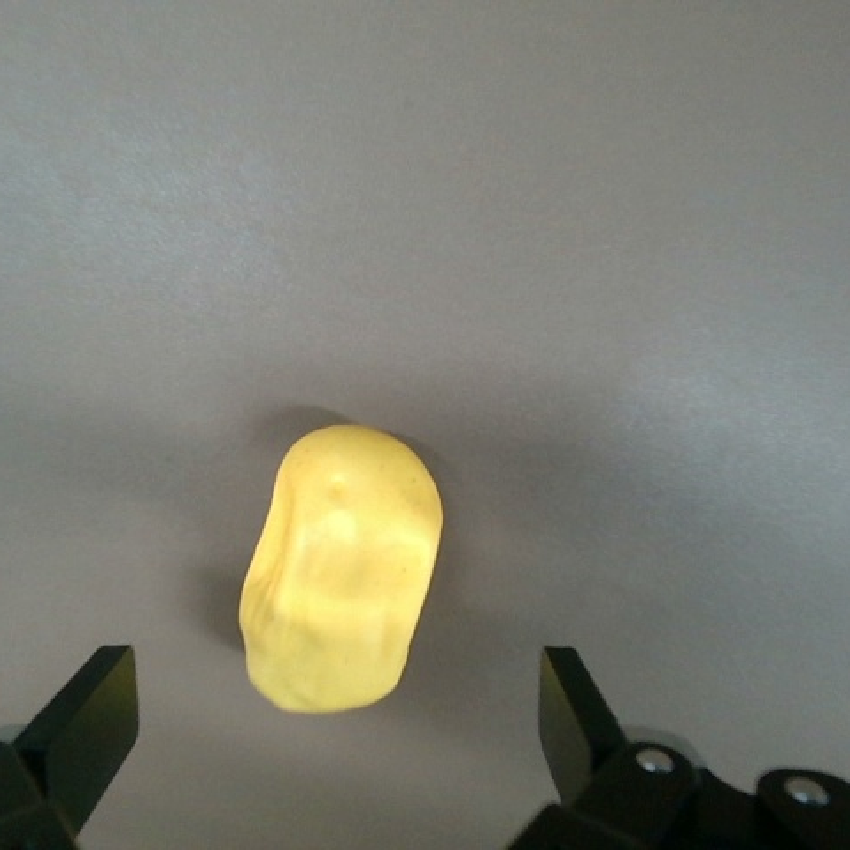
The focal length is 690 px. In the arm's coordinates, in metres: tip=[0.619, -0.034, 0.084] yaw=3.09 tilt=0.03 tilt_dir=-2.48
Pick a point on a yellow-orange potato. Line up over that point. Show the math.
Yellow-orange potato: at (340, 567)
Spot straight below the gripper: (342, 668)
Error right in the image ≈ 0.001 m
Error up in the image ≈ 0.028 m
Image right, in the arm's axes = (cos(yaw), sin(yaw)) = (cos(3.09), sin(3.09)) = (-0.999, 0.052)
Image up, in the arm's axes = (-sin(yaw), cos(yaw)) = (-0.052, -0.999)
Move = error right × image right + error up × image up = 0.001 × (-0.999, 0.052) + 0.028 × (-0.052, -0.999) = (-0.002, -0.028) m
Goal = tip + move = (0.619, -0.034) + (-0.002, -0.028) = (0.617, -0.062) m
Length of the move = √((-0.002)² + (-0.028)²) = 0.028 m
Lined up before the move (within 0.02 m)? 0.028 ≥ 0.02, so no
